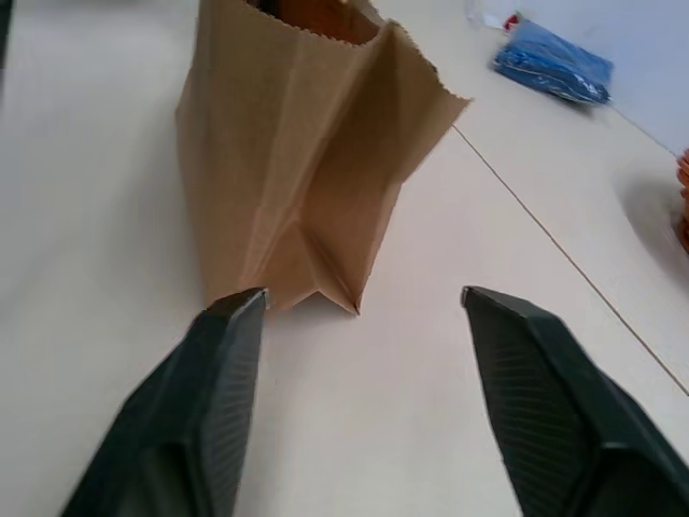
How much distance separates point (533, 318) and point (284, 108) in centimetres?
9.3

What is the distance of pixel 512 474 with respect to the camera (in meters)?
0.07

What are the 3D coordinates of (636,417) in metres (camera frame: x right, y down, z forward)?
(0.043, 0.023, 0.061)

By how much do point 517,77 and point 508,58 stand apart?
0.03 m

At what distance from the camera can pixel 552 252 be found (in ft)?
1.12

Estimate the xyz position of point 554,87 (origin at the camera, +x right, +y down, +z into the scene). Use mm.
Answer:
(306, -240, 600)

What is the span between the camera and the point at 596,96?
0.59 meters

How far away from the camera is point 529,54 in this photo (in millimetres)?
580

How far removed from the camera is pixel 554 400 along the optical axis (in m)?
0.06

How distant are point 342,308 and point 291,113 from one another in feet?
0.38

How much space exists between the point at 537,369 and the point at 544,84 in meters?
0.65

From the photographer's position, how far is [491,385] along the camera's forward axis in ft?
0.28

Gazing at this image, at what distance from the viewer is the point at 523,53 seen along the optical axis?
0.58m

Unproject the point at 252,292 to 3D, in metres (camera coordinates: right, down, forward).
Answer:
(-0.019, 0.008, 0.092)

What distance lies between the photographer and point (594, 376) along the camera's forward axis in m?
0.06

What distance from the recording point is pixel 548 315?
76 mm
